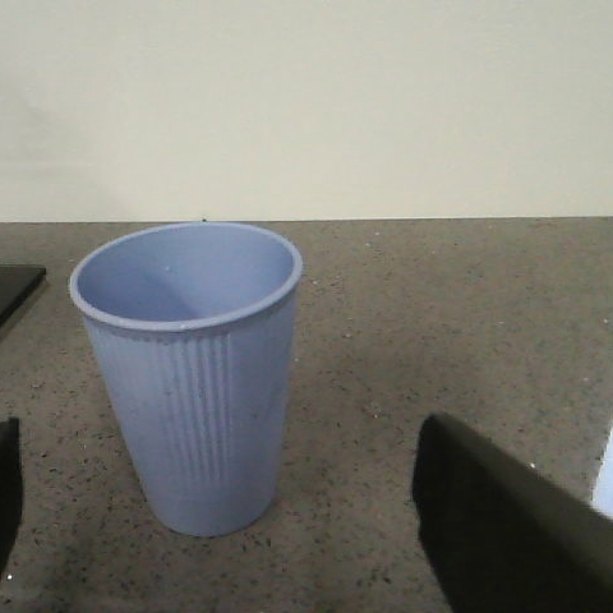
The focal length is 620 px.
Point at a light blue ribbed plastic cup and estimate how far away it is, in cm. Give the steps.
Position in the image: (187, 303)
Edge pixels: (167, 226), (269, 501)
Apparent size = √((269 − 167)² + (501 − 226)²) = 293 px
Real size ≈ 11.9 cm
Depth = focal length × real size ÷ apparent size = 620 × 11.9 ÷ 293 = 25.2 cm
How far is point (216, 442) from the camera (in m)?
0.216
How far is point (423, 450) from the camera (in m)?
0.114
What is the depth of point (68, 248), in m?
0.510
